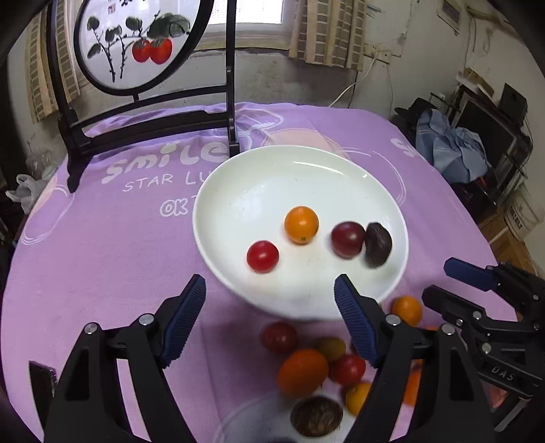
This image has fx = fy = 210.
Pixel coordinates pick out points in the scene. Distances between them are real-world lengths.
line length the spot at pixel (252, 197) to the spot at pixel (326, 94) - 0.954 m
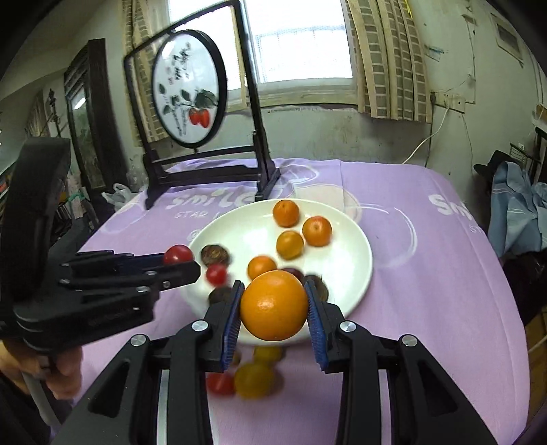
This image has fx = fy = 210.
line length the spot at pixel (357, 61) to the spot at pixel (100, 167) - 1.727 m
